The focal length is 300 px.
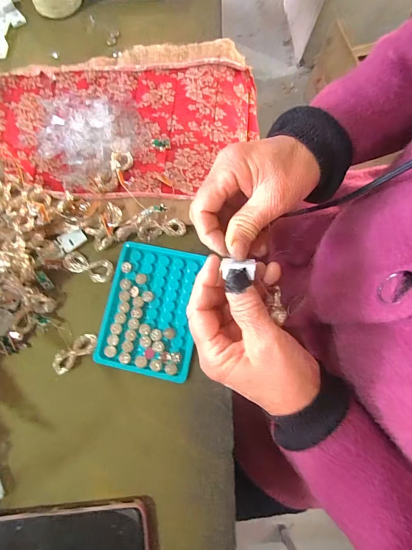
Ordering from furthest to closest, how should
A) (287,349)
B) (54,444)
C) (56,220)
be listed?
(56,220) > (54,444) > (287,349)

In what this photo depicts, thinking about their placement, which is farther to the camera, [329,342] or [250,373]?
[329,342]

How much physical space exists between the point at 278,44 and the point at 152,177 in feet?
4.203

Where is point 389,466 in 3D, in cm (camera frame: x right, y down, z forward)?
(12.0, 12.8, 22.1)

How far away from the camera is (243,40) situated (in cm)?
130.1

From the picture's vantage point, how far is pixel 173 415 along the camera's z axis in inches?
11.44

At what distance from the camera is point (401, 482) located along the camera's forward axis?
222 millimetres

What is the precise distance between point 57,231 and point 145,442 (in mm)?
237

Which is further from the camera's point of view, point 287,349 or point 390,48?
point 390,48

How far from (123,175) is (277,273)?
0.201 m

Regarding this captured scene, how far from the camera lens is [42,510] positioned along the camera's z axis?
25.7 cm

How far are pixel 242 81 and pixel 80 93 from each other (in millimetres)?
202

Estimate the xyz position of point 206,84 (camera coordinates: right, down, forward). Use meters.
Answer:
(-0.004, -0.229, 0.374)

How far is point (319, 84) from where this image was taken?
111.8 cm

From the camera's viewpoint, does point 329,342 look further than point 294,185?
Yes

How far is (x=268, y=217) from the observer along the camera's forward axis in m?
0.251

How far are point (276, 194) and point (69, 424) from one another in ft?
0.925

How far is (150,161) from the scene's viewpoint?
1.138 feet

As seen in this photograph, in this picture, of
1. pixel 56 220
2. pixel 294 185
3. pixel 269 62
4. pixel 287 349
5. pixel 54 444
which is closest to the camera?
pixel 287 349

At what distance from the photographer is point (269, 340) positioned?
8.68 inches

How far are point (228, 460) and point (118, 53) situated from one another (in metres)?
0.488

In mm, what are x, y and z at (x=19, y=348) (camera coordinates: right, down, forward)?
(-195, 76, 292)

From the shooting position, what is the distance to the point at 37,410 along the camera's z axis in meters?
0.284
